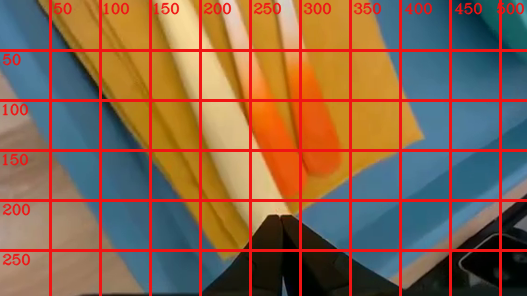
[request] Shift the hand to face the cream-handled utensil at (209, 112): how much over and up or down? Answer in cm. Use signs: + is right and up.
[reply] (-2.5, 3.7)
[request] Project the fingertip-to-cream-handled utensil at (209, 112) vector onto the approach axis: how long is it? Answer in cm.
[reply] 2.1
